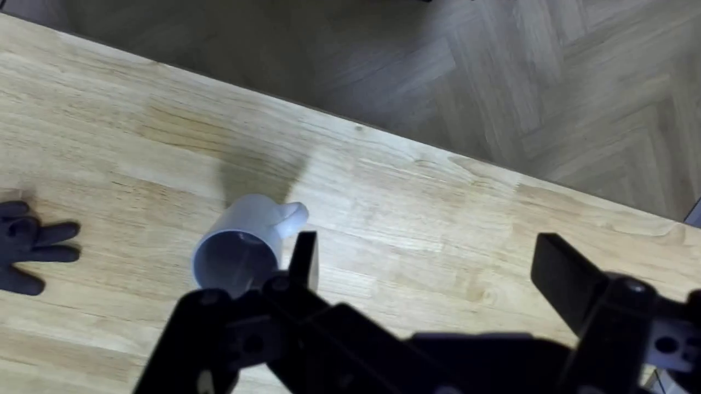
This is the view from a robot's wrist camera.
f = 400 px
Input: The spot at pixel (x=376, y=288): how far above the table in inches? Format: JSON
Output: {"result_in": 0.0}
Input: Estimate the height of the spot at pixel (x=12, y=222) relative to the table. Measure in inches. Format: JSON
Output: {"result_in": 0.7}
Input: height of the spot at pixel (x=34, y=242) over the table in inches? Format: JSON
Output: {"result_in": 0.8}
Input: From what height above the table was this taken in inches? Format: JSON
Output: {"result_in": 18.7}
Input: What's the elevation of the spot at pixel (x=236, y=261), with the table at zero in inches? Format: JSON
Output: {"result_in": 2.4}
